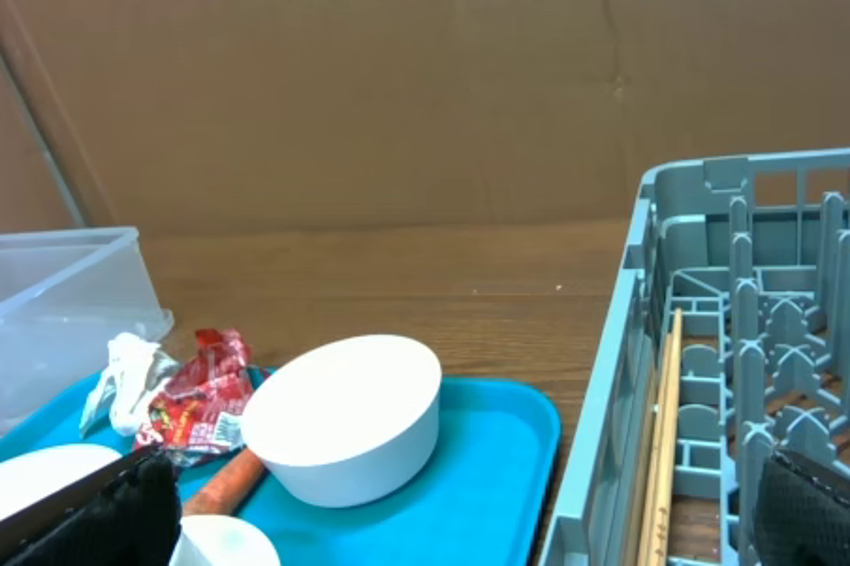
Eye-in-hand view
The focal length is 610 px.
Operator: If you stood opposite the camera facing the lens, which side is the crinkled red wrapper on, left or right?
Robot: Right.
Operator: On which side should I place a label so it sits over the crinkled red wrapper, left or right?
Robot: Left.
